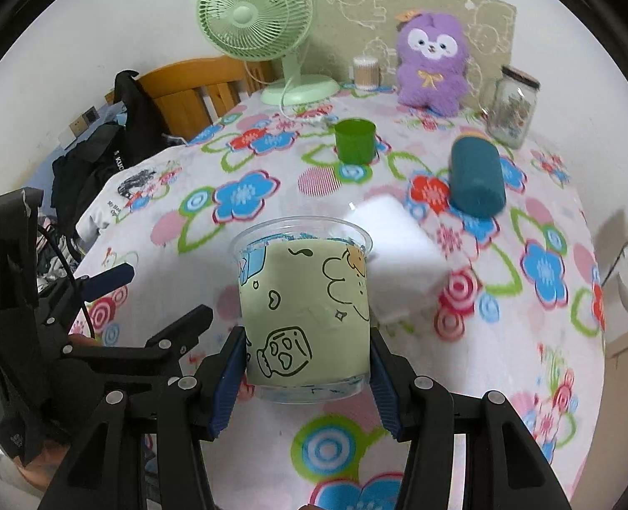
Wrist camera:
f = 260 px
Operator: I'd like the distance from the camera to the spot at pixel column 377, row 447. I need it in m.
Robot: Roughly 0.142 m.
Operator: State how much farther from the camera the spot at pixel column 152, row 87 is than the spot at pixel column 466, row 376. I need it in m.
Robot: The spot at pixel column 152, row 87 is 0.511 m farther back.
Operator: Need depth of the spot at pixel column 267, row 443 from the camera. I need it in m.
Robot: Its depth is about 0.150 m.
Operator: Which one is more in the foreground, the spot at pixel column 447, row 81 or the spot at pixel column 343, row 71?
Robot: The spot at pixel column 447, row 81 sits closer.
